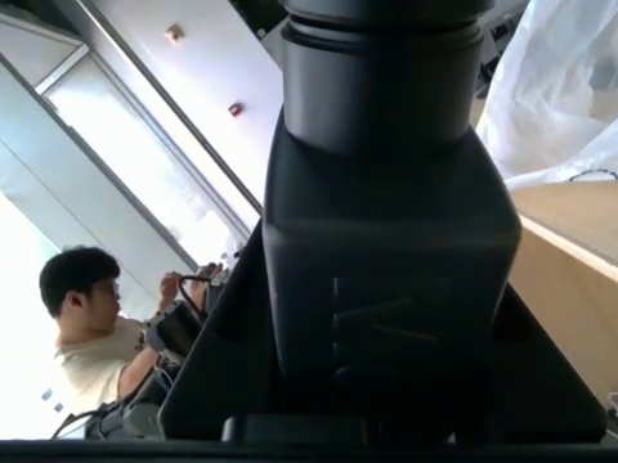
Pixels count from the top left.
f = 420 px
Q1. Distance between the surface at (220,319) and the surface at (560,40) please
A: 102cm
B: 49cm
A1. B

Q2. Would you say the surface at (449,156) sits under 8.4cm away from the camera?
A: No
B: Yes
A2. B

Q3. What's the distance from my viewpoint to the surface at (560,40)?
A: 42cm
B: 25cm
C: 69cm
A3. A

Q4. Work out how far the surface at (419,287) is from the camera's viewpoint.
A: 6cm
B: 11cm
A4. A

